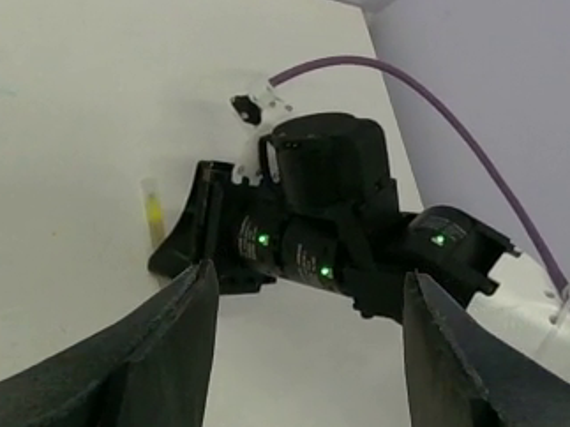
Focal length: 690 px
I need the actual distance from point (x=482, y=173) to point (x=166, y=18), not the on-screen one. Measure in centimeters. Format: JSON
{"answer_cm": 44.2}

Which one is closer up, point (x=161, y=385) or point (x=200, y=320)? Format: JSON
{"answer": "point (x=161, y=385)"}

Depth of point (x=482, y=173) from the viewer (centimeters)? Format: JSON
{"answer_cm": 88.6}

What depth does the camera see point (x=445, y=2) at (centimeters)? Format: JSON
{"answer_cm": 91.4}

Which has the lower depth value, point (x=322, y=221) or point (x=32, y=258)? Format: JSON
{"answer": "point (x=322, y=221)"}

